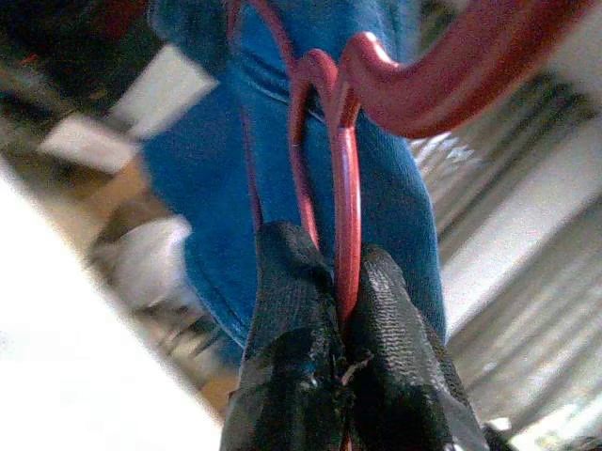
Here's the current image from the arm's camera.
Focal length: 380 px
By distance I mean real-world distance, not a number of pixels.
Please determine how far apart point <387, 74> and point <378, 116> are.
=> 0.7 cm.
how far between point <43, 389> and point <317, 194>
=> 47.4 cm.
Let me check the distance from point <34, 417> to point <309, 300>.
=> 47.2 cm.
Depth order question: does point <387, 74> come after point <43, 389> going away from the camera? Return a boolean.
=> False
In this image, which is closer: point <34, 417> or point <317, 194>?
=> Point <317, 194>.
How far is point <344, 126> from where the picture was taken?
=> 7.4 cm.
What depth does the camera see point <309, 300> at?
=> 6.3 cm.
